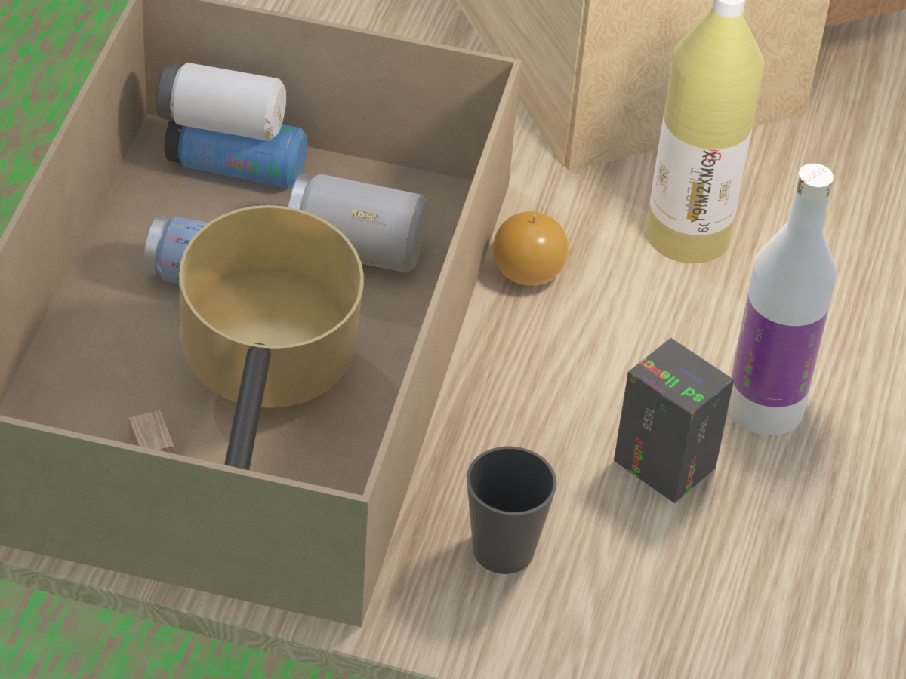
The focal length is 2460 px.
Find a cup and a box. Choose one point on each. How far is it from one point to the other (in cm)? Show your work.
Cup: at (508, 506), depth ≈ 223.0 cm
Box: at (673, 419), depth ≈ 221.5 cm
Gap across the image ≈ 16.8 cm
Depth gap = 223.0 − 221.5 = 1.5 cm
Straight-line distance = √(gap across the image² + depth gap²) = √(16.8² + 1.5²) = 16.9 cm
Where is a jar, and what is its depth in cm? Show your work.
Pixel: (367, 217)
Edges: (295, 208), (424, 236)
Size in the image = √((424 − 295)² + (236 − 208)²) = 132 px
Real size ≈ 13.0 cm
Distance from the camera = focal length × real size ÷ size in the image = 2460 × 13.0 ÷ 132 = 242.3 cm
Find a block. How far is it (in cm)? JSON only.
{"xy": [151, 431], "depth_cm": 227.1}
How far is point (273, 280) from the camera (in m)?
2.381
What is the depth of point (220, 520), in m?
2.102
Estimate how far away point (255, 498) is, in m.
2.069
